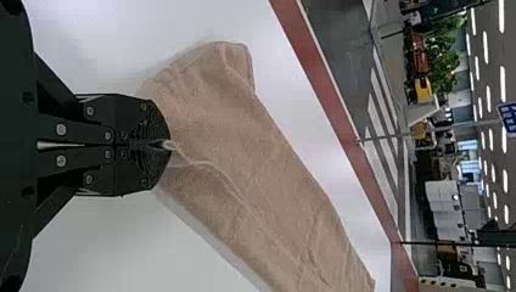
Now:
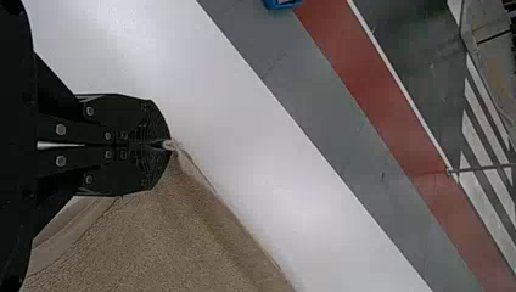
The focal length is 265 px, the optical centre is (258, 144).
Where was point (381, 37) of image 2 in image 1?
[314, 21]
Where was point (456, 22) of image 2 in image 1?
[367, 16]
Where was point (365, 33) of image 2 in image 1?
[300, 13]
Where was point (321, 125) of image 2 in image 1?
hidden
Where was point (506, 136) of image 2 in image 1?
[396, 119]
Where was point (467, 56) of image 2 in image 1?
[374, 48]
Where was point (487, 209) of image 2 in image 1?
[381, 174]
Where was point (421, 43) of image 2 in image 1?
[342, 31]
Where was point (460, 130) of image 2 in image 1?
[367, 110]
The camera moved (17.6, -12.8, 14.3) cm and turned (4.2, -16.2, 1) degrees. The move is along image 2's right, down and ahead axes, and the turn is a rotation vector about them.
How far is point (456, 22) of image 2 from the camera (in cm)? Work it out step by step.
In image 1: (367, 16)
Lens distortion: small
Corrected for the turn = (367, 16) rotated by (-4.2, 16.2, -1) degrees = (460, 16)
Parallax in y = 16 - 22 = -6 px, too small to triangulate
Depth ~ 517.7 cm
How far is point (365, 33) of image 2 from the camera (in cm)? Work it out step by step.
In image 1: (300, 13)
Lens distortion: small
Corrected for the turn = (300, 13) rotated by (-4.2, 16.2, -1) degrees = (377, 25)
Parallax in x = 377 - 365 = 12 px
Pixels from centre = 377 - 258 = 119 px
Depth = (focal length * move right - pixels from centre * move ahead) / parallax = (265 * 17.6 - 119 * 14.3) / 12 = (4664 - 1701.7) / 12 = 2962.3 / 12 = 246.9 cm
